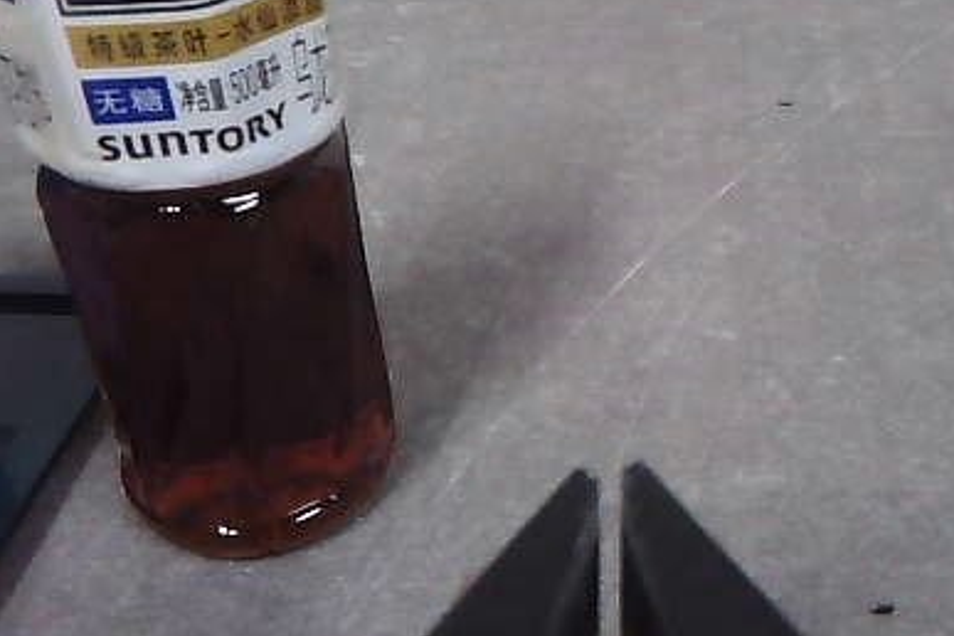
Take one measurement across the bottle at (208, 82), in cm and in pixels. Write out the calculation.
Real size ≈ 6.0 cm
Edge pixels: (16, 132), (328, 51)
Size in the image = √((328 − 16)² + (132 − 51)²) = 322 px
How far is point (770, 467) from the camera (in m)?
0.288
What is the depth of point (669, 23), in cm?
52.2
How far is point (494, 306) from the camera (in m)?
0.343
